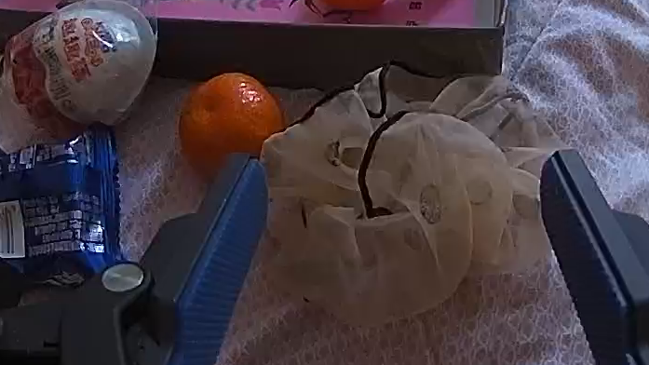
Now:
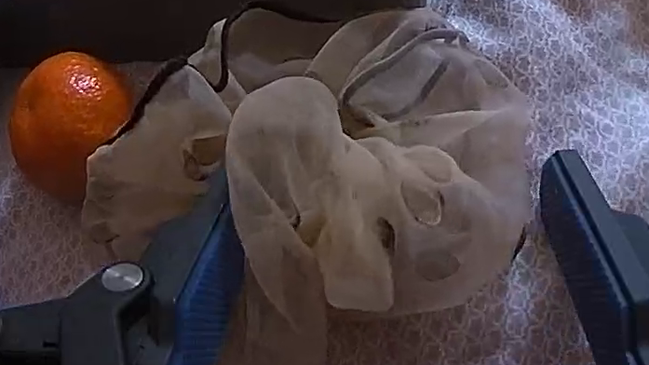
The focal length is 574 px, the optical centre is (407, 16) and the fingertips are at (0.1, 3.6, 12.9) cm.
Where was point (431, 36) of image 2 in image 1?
[506, 96]
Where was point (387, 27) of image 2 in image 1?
[479, 87]
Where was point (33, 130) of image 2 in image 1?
[212, 126]
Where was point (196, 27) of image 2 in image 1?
[332, 69]
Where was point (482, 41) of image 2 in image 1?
[537, 103]
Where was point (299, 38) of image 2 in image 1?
[418, 87]
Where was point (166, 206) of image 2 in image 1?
[325, 190]
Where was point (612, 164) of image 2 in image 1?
[616, 190]
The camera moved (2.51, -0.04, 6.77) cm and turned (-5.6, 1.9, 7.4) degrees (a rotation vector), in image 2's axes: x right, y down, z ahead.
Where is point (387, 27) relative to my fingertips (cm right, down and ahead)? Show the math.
In image 1: (479, 87)
Lens distortion: small
With the camera's turn undone = (479, 87) rotated by (5.6, -1.9, -7.4) degrees = (464, 22)
Shift in x = 464 - 387 = 77 px
Pixels from centre = 464 - 407 = 57 px
Depth = (focal length × move right - pixels from centre × move ahead) / shift = (574 × 2.51 - 57 × 6.77) / 77 = (1440.74 - 385.89) / 77 = 1054.85 / 77 = 13.7 cm
Right of the camera = (x - centre x) × depth / focal length = (387 - 407) × 13.7 / 574 = -0.5 cm
Down from the camera = (y - centre y) × depth / focal length = (27 - 16) × 13.7 / 574 = 0.3 cm
From the fingertips = (right, down, depth) - fingertips = (-0.5, 0.3, 13.7) - (0.1, 3.6, 12.9) = (-0.6, -3.3, 0.8) cm
Between the fingers? no
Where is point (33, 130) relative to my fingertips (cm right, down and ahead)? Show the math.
In image 1: (212, 126)
Lens distortion: too large to triangulate
Depth by eye ≈ 12.2 cm
Right of the camera ≈ -9.6 cm
Down from the camera ≈ 2.9 cm
From the fingertips = (right, down, depth) - fingertips = (-9.6, 2.9, 12.2) - (0.1, 3.6, 12.9) = (-9.7, -0.7, -0.7) cm
Between the fingers? no
